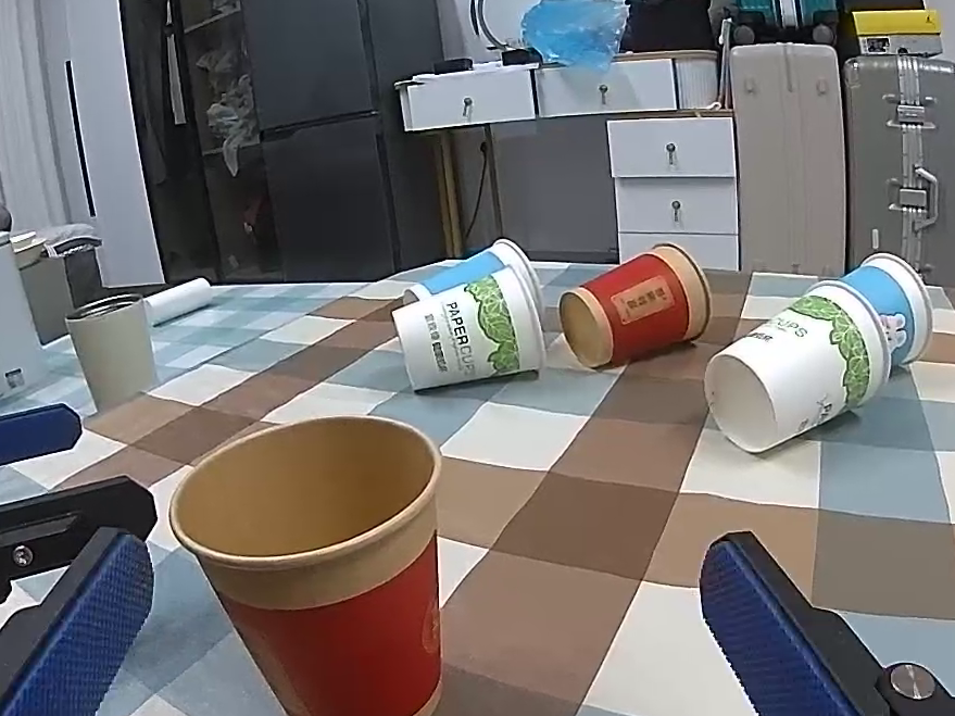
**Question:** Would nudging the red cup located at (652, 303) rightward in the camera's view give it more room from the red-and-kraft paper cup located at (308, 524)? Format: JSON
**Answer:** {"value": "yes"}

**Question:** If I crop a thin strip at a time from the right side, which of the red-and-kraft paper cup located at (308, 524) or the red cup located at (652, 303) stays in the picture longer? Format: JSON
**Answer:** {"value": "the red-and-kraft paper cup"}

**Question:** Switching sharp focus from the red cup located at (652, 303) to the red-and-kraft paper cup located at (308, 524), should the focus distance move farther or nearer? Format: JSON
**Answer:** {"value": "nearer"}

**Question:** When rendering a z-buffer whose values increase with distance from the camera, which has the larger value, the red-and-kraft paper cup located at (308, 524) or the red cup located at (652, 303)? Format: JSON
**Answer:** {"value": "the red cup"}

